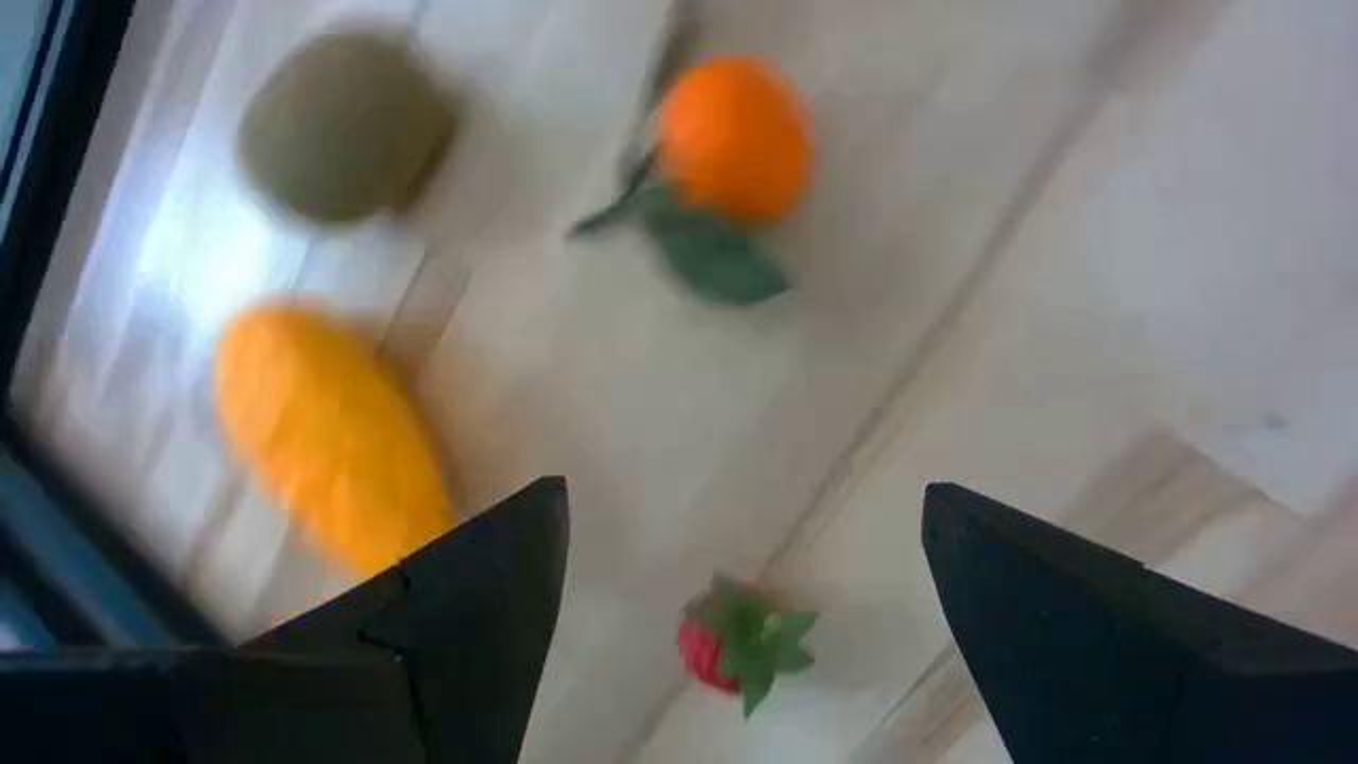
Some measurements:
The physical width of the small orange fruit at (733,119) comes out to 0.041 meters.
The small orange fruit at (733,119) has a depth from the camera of 0.177 meters.
